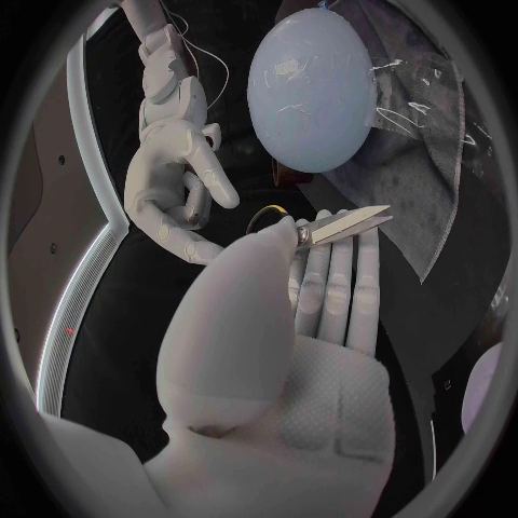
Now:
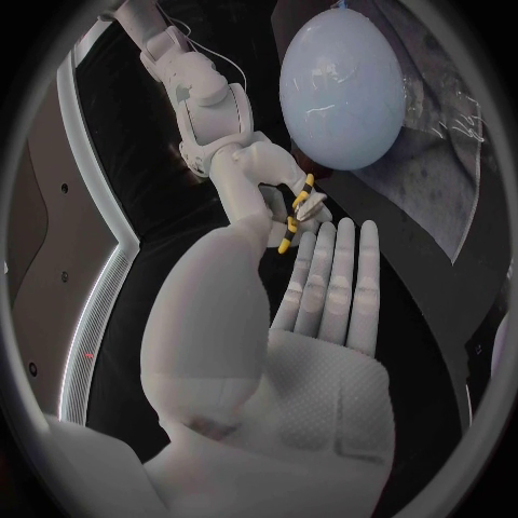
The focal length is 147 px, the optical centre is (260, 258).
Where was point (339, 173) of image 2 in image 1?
[318, 179]
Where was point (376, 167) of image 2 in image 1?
[349, 174]
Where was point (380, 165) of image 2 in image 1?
[352, 172]
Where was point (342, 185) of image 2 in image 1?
[320, 191]
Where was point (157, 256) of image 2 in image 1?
[144, 240]
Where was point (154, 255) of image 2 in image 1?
[142, 239]
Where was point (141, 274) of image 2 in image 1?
[127, 257]
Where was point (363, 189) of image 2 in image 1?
[337, 196]
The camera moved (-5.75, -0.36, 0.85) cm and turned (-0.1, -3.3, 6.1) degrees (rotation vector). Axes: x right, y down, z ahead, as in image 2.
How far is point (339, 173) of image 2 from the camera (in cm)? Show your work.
Same point in image 1: (318, 179)
Lens distortion: too large to triangulate
Depth by eye ≈ 34.5 cm
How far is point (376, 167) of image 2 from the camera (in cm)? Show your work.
Same point in image 1: (349, 174)
Lens distortion: too large to triangulate
Depth by eye ≈ 21.0 cm
